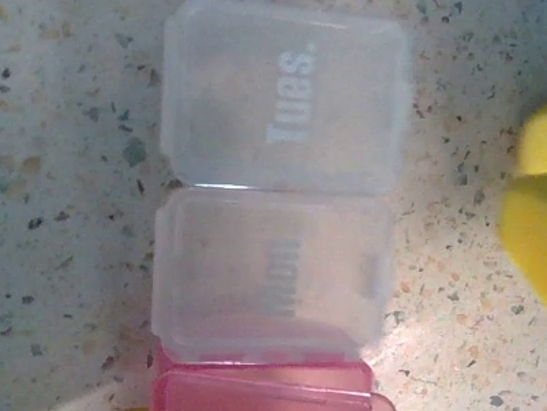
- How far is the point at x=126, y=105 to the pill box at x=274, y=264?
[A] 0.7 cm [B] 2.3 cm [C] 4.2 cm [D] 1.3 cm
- [C]
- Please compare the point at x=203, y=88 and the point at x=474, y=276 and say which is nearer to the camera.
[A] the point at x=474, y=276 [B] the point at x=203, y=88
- [B]
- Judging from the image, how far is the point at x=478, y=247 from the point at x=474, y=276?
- 0.8 cm.
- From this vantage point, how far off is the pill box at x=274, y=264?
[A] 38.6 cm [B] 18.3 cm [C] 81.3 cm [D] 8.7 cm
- [D]
